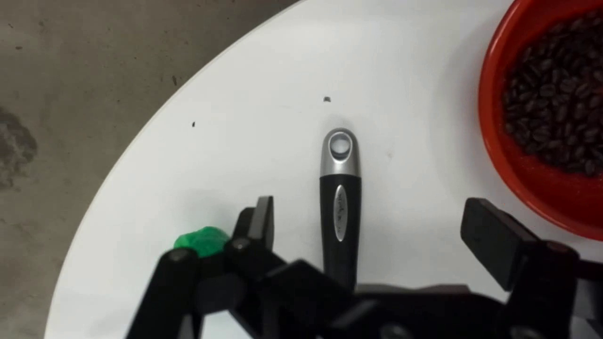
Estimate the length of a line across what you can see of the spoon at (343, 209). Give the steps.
True span ≈ 2.6 cm
Opposite edges: (321, 209), (360, 209)
Apparent span = 360 - 321 = 39 px
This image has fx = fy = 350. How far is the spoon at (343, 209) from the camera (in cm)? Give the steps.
Distance from the camera = focal length × true span / apparent span = 350 × 2.6 / 39 = 23.3 cm
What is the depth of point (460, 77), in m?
0.23
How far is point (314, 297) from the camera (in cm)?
8.5
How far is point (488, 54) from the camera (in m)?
0.18
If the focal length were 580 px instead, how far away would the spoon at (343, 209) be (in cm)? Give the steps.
Distance from the camera = focal length × true span / apparent span = 580 × 2.6 / 39 = 38.7 cm
